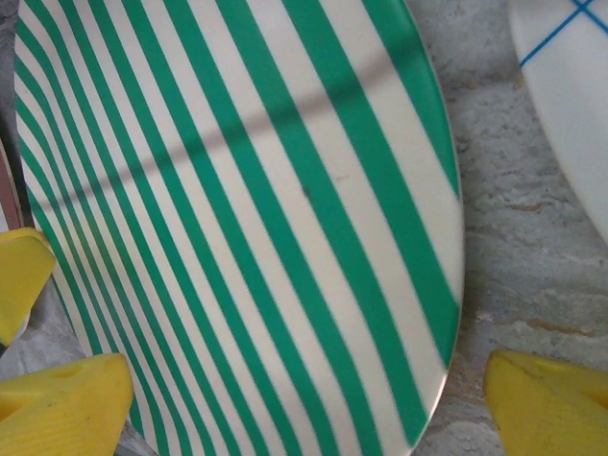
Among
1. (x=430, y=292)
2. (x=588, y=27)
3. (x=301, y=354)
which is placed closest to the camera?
(x=588, y=27)

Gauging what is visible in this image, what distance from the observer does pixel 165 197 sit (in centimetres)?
15.2

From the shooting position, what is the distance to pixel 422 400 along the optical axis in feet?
0.332

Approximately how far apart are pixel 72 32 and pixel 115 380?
0.524 feet

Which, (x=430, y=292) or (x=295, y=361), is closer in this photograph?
(x=430, y=292)

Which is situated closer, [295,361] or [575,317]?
[575,317]

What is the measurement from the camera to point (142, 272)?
177 millimetres

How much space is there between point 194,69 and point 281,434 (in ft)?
0.449

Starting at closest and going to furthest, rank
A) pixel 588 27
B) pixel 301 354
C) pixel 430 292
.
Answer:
1. pixel 588 27
2. pixel 430 292
3. pixel 301 354

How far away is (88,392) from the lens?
77 mm

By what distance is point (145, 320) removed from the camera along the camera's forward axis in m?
0.185

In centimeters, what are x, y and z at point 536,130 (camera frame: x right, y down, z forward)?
(4.8, -2.0, 7.7)

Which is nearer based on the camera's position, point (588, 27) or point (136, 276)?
point (588, 27)

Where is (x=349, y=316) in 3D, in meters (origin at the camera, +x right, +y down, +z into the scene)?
(0.013, 0.026, 0.111)

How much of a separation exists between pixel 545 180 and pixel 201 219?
0.110m

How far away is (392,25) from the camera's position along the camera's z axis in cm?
8.5

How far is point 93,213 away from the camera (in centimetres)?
19.3

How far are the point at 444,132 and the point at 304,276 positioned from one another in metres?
0.059

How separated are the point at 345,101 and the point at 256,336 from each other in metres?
0.088

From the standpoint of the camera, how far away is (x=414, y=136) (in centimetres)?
8.8

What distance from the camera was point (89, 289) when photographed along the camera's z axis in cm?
21.8

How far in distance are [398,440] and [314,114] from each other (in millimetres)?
97

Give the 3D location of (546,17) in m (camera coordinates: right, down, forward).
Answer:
(0.043, -0.037, 0.066)
